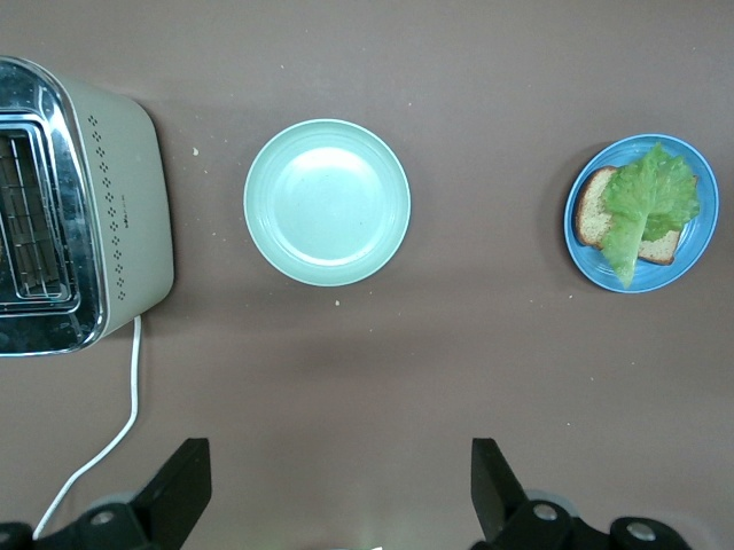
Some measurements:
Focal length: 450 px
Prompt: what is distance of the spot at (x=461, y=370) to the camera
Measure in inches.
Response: 24.2 in

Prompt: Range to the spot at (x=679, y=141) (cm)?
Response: 54.0 cm

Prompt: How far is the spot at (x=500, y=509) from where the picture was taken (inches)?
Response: 4.5 in

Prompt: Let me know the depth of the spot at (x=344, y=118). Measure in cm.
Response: 53.3 cm

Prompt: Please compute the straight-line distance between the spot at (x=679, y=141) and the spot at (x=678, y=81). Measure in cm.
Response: 7.4 cm

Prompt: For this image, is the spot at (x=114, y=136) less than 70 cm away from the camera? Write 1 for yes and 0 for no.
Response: 1

